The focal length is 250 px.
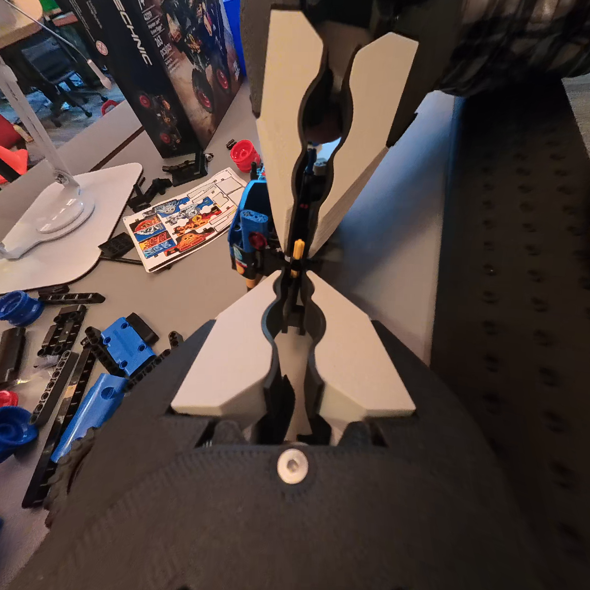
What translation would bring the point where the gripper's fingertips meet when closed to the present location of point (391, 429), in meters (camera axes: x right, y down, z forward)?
(0.023, 0.048, -0.092)

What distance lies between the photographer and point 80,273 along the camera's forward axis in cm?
26.2

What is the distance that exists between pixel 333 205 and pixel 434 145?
238mm

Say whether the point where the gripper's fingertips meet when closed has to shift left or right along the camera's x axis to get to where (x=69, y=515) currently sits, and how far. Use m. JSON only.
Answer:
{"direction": "left", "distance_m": 0.042}

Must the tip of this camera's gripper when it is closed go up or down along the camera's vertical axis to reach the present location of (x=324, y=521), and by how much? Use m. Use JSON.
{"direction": "down", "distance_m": 0.054}

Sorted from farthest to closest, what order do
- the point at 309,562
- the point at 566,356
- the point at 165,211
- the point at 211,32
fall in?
the point at 211,32, the point at 165,211, the point at 566,356, the point at 309,562

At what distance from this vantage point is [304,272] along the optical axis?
0.126 m

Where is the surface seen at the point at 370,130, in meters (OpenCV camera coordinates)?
(0.034, -0.074, 0.112)

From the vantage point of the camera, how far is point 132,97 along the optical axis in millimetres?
312

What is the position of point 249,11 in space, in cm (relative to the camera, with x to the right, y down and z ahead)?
(-1.9, -12.1, 10.5)

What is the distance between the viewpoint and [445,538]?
4.1 centimetres

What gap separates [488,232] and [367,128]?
0.423ft

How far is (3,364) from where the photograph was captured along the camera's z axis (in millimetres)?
207

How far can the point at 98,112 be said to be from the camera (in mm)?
2865

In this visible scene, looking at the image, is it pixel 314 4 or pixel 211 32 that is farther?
pixel 211 32

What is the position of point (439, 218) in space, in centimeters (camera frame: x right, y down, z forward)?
(12.8, -6.8, 21.9)

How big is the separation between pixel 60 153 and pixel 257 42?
57.3 cm

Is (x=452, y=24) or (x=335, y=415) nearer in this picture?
(x=335, y=415)

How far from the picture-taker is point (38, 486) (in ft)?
0.503

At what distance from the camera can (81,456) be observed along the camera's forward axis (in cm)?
14.4

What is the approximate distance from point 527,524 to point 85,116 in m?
4.361

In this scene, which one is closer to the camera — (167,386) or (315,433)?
(167,386)

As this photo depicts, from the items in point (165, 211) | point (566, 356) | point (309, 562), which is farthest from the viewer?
point (165, 211)

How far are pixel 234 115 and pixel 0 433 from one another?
1.559 ft

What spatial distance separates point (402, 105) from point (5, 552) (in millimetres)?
319

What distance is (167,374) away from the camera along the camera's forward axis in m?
0.072

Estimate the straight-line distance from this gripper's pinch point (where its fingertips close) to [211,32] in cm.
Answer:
46.2
